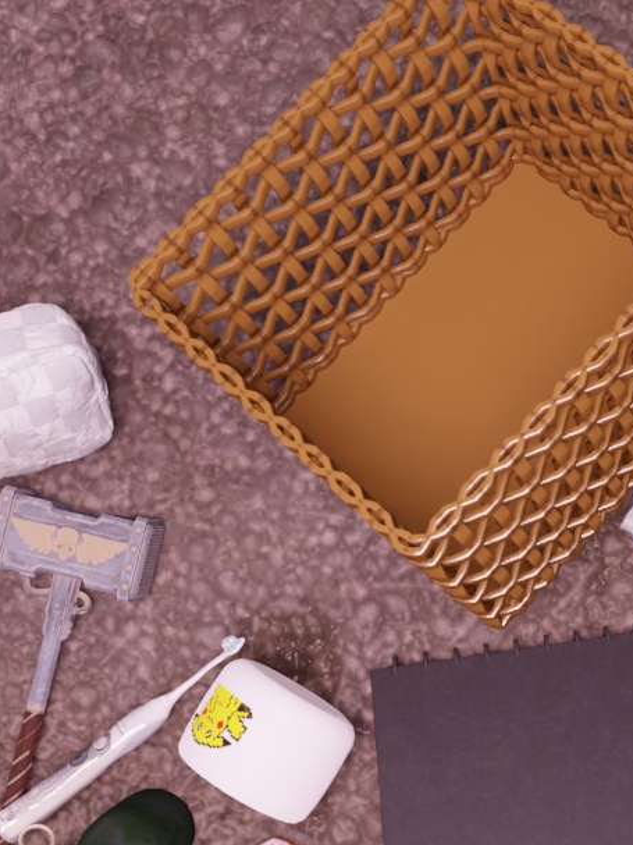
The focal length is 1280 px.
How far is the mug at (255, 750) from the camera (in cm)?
79.5
